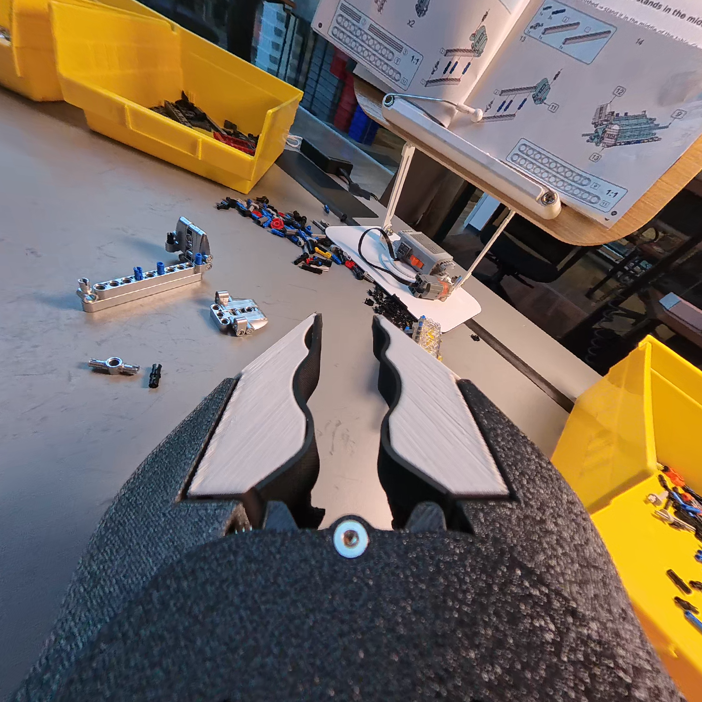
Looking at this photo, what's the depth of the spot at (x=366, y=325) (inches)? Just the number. 12.2
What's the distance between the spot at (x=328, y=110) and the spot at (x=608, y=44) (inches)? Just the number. 223.9
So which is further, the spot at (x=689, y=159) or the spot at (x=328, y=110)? spot at (x=328, y=110)
